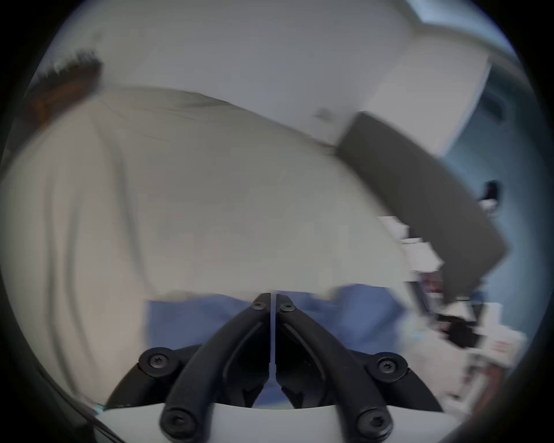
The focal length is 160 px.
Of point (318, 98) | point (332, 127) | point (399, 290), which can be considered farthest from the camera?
point (332, 127)

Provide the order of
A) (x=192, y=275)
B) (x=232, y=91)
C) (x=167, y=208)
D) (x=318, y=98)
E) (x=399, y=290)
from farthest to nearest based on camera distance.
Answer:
(x=318, y=98)
(x=232, y=91)
(x=399, y=290)
(x=167, y=208)
(x=192, y=275)

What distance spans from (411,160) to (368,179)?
14.64 inches

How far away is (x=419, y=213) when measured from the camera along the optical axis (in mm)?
708

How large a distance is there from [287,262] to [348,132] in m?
1.49

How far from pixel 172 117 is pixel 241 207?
661 millimetres

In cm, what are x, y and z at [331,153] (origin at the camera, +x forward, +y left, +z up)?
(126.1, -45.8, 58.4)

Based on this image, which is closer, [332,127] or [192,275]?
[192,275]

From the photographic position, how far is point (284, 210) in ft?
1.36

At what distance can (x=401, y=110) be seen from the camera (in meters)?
0.83

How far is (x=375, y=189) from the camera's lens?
1.03 meters

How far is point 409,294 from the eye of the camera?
1.267 feet

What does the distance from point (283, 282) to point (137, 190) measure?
1.134ft

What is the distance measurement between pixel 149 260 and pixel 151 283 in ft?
0.12

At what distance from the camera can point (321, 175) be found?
728mm

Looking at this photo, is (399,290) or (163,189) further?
(399,290)

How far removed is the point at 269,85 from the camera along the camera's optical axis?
0.93 m

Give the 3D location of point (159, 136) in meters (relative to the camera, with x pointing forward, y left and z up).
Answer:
(0.422, 0.405, 0.297)

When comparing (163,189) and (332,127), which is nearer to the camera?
(163,189)

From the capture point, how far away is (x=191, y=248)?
0.786 ft

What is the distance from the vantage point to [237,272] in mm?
246

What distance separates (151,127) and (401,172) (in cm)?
134.1

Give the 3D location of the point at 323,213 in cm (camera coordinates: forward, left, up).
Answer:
(48.5, -13.9, 2.8)
